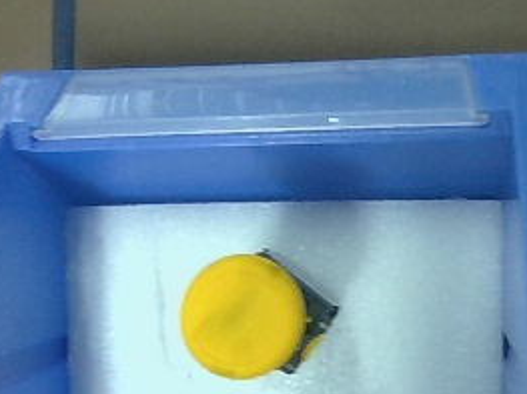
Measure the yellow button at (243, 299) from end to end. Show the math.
Real size ≈ 3.8 cm
Endpoints: (243, 255), (243, 379)
Apparent size = 379 - 255 = 124 px
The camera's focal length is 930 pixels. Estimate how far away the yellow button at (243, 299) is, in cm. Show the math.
Depth = focal length * real size / apparent size = 930 * 3.8 / 124 = 28.5 cm
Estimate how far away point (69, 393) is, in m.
0.370
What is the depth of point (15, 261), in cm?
32.9
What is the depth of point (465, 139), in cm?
31.6
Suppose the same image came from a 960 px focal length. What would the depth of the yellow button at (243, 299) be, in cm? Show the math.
Depth = focal length * real size / apparent size = 960 * 3.8 / 124 = 29.4 cm
